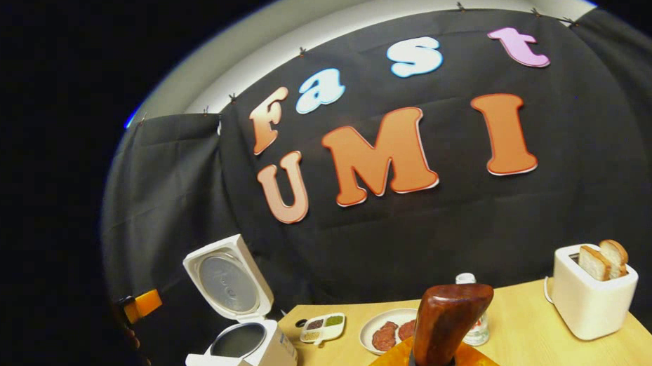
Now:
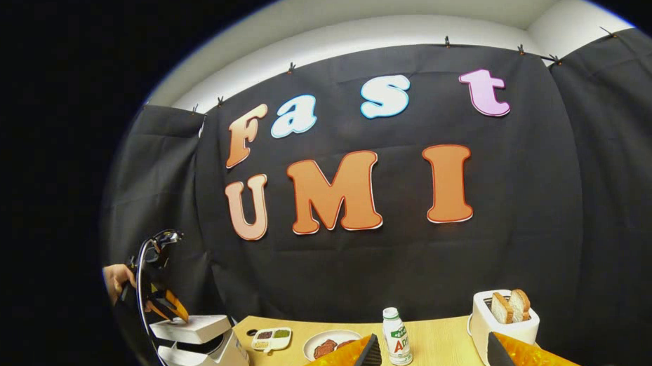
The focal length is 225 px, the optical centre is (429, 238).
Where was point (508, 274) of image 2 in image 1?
[582, 230]
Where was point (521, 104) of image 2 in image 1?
[558, 57]
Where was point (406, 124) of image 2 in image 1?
[446, 78]
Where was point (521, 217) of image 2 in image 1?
[586, 167]
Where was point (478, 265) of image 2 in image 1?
[549, 220]
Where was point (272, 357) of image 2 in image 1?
[324, 350]
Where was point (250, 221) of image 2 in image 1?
[289, 202]
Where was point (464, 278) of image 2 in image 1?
[535, 236]
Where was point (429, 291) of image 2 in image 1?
[499, 255]
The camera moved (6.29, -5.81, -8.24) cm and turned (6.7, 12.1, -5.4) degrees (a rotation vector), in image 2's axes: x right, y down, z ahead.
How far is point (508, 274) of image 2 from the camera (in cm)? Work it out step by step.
Same point in image 1: (582, 230)
Lens distortion: too large to triangulate
Depth ≈ 79.4 cm
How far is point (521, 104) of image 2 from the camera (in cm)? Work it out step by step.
Same point in image 1: (558, 57)
Lens distortion: too large to triangulate
Depth ≈ 69.3 cm
